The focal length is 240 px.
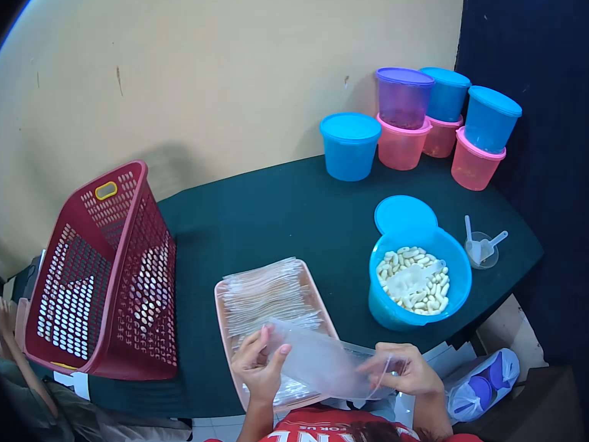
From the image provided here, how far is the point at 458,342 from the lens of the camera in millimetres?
980

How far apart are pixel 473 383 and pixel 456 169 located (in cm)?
89.1

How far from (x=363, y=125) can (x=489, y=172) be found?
1.817ft

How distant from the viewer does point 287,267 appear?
0.51m

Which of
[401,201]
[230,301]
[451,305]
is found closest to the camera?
[451,305]

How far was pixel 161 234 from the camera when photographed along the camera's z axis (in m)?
0.59

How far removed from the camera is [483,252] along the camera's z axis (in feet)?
1.75

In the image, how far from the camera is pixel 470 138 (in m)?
0.61

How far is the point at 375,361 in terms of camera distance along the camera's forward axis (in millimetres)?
219

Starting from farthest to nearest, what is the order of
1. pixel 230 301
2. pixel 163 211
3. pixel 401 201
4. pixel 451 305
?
pixel 163 211 → pixel 401 201 → pixel 230 301 → pixel 451 305

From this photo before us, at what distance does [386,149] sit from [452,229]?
1.301ft

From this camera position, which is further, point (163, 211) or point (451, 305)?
point (163, 211)

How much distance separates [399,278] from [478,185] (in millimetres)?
584

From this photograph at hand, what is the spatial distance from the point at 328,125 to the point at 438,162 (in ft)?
1.65

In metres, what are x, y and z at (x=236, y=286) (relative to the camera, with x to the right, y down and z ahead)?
(-0.127, 0.141, 0.488)

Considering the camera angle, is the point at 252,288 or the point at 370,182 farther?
the point at 370,182

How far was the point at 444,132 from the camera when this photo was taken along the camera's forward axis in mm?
924

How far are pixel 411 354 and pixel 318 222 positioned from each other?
1.767 ft

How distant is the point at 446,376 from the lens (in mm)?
791

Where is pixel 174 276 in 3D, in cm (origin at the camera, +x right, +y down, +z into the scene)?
(-35.8, 16.4, 61.7)

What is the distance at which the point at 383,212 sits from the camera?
26.72 inches

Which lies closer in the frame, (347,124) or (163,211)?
(347,124)

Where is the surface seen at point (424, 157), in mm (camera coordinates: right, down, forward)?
(538, -264, 848)
